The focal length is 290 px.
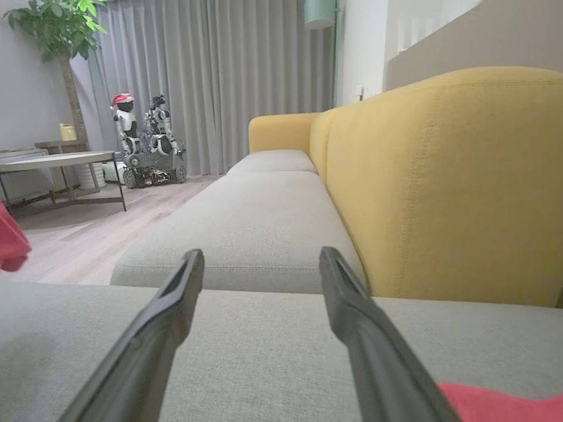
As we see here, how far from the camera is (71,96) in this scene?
9.760 ft

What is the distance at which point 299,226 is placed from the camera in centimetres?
71.2

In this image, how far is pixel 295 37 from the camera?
343.8cm

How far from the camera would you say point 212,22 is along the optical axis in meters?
3.39

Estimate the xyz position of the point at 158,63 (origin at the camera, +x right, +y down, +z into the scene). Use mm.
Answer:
(-1469, -1772, 3475)

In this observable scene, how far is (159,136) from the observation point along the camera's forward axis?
130.94 inches

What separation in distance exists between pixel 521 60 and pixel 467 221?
1.493 ft

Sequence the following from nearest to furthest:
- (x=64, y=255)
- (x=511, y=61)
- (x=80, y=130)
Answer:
(x=511, y=61)
(x=64, y=255)
(x=80, y=130)

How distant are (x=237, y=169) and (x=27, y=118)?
2.37 m

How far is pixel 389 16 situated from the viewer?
1.57 metres

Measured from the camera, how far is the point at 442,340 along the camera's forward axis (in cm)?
30.9

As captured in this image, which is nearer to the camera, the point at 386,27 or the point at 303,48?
the point at 386,27

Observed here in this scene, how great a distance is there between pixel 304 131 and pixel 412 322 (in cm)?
257.5

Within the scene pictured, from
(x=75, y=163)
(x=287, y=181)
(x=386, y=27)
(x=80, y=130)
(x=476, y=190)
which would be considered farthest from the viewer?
(x=80, y=130)

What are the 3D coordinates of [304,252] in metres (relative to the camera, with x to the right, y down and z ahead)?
(0.047, 0.087, 0.604)

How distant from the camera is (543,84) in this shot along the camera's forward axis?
1.436 ft

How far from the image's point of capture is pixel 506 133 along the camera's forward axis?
1.425ft

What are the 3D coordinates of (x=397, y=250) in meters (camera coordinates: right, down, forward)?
(0.204, 0.071, 0.523)

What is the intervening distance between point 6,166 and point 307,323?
2355mm

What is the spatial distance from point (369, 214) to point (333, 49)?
3389mm

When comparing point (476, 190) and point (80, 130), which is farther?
point (80, 130)

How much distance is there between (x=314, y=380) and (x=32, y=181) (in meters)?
3.02

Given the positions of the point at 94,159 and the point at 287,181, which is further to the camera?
the point at 94,159
